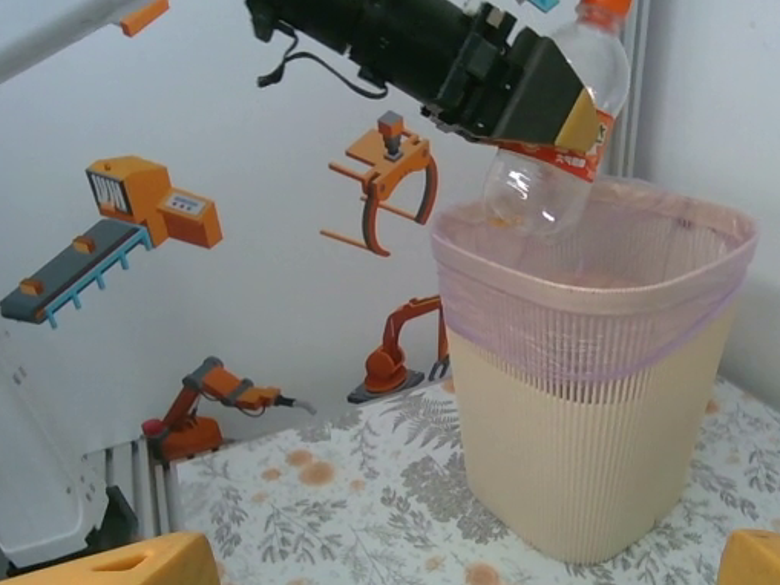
Prompt: In terms of width, is the bin seen at (587, 339) larger than 0.4 m? Return JSON.
Response: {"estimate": false}

Prompt: Tell me: right or left, which way does the label seen at (583, 166) have to move to be centred across the width of the photo? Return JSON.
Response: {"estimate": "left"}

Prompt: If the bin seen at (587, 339) is your reference, is the label seen at (583, 166) up or down in this image? Return JSON.
Response: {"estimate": "up"}

